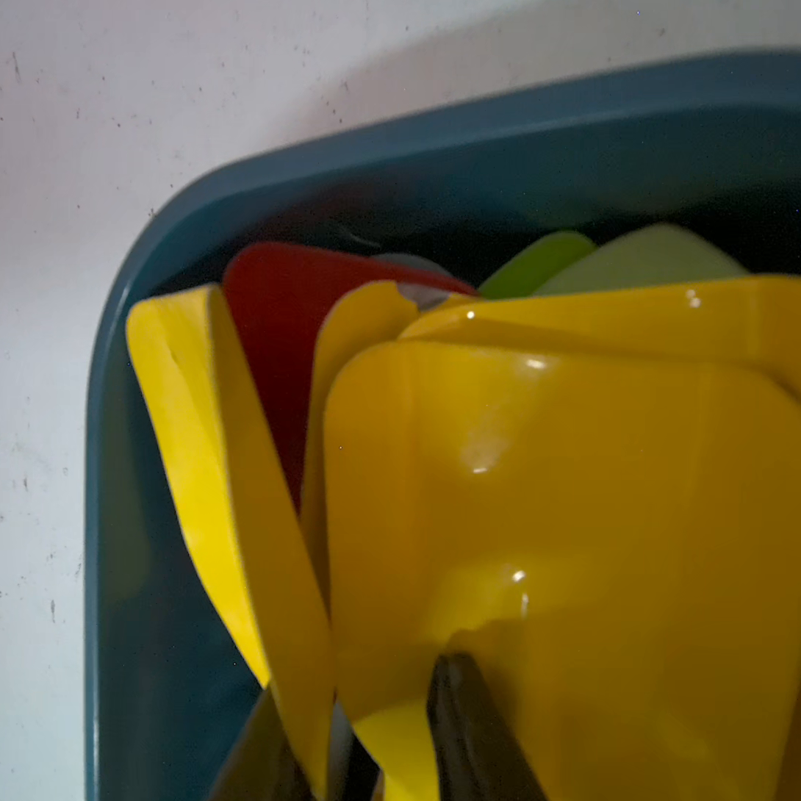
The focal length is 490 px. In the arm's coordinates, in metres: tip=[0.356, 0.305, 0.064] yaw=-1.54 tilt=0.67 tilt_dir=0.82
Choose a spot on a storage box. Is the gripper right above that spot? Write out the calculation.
Storage box: at (109, 497)
Spot straight below the gripper: (389, 683)
Gap right in the image ~ -0.073 m
Gap up in the image ~ 0.028 m
Image right, in the arm's axes = (cos(yaw), sin(yaw)) = (cos(-1.54), sin(-1.54)) = (0.031, -1.000)
Image up, in the arm's axes = (-sin(yaw), cos(yaw)) = (1.000, 0.031)
Move = gap right * image right + gap up * image up = -0.073 * (0.031, -1.000) + 0.028 * (1.000, 0.031) = (0.026, 0.074) m
Goal = tip + move = (0.356, 0.305) + (0.026, 0.074) = (0.382, 0.379) m
Distance to move = sqrt(0.026**2 + 0.074**2) = 0.078 m
Lined up (within 0.02 m)? 0.078 >= 0.02, so no
